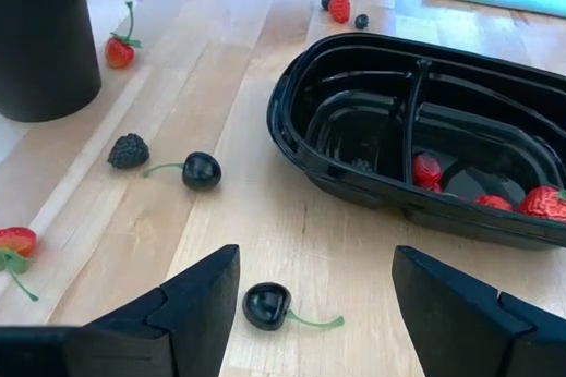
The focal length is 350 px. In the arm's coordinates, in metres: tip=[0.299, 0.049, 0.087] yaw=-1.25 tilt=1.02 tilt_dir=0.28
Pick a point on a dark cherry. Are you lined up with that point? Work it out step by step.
Dark cherry: pixel (265, 307)
Going straight down, the gripper lands at: (295, 349)
Offset right in the picture ≈ -0.016 m
Offset up in the picture ≈ 0.015 m
Picture right, in the arm's axes = (cos(yaw), sin(yaw)) = (cos(-1.25), sin(-1.25)) = (0.315, -0.949)
Picture up, in the arm's axes = (-sin(yaw), cos(yaw)) = (0.949, 0.315)
Move = offset right · picture right + offset up · picture up = -0.016 · (0.315, -0.949) + 0.015 · (0.949, 0.315) = (0.009, 0.020) m
Target = tip + move = (0.299, 0.049) + (0.009, 0.020) = (0.308, 0.069) m
Length of the move = √(0.009² + 0.020²) = 0.022 m
Lined up (within 0.02 m)? 0.022 ≥ 0.02, so no
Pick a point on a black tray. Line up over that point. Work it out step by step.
Black tray: pixel (294, 93)
Going straight down, the gripper lands at: (295, 349)
Offset right in the picture ≈ -0.001 m
Offset up in the picture ≈ 0.154 m
Picture right, in the arm's axes = (cos(yaw), sin(yaw)) = (cos(-1.25), sin(-1.25)) = (0.315, -0.949)
Picture up, in the arm's axes = (-sin(yaw), cos(yaw)) = (0.949, 0.315)
Move = offset right · picture right + offset up · picture up = -0.001 · (0.315, -0.949) + 0.154 · (0.949, 0.315) = (0.146, 0.049) m
Target = tip + move = (0.299, 0.049) + (0.146, 0.049) = (0.445, 0.098) m
Length of the move = √(0.146² + 0.049²) = 0.154 m
Lined up to begin with (within 0.02 m)? 0.154 ≥ 0.02, so no
